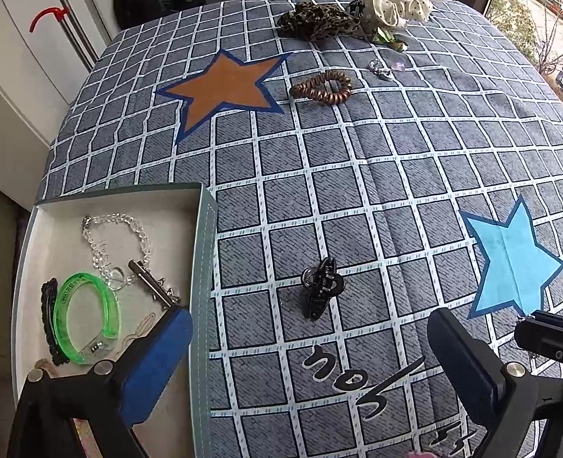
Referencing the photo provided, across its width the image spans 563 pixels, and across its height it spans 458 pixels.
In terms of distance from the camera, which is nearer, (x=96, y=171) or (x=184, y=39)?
(x=96, y=171)

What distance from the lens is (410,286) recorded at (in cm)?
18.2

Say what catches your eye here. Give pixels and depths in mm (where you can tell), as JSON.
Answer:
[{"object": "brown spiral hair tie", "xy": [322, 88]}, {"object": "green bangle", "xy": [86, 317]}, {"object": "metal clip", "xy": [152, 282], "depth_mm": 187}, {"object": "clear bead bracelet", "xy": [116, 243]}, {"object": "white box", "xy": [31, 235]}, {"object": "leopard scrunchie", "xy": [316, 22], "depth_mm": 271}]

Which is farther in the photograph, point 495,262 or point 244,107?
point 244,107

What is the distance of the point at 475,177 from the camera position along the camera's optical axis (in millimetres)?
209

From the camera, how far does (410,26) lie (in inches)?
12.36

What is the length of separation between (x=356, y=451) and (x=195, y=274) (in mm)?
161

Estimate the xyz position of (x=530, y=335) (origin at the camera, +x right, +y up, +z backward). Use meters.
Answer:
(0.140, -0.062, -0.104)

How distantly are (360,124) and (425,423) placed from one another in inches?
9.95

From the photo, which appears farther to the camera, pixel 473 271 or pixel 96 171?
pixel 96 171

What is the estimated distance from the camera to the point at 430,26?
0.32 meters

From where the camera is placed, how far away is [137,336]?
0.18 m

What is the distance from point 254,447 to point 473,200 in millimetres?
260

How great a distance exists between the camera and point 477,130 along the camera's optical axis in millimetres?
228

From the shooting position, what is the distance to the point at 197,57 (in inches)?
12.13

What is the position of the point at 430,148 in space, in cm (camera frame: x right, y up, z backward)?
(13.5, 7.4, -22.4)

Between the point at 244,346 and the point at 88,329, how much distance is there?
0.462ft

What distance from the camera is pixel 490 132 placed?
227 millimetres
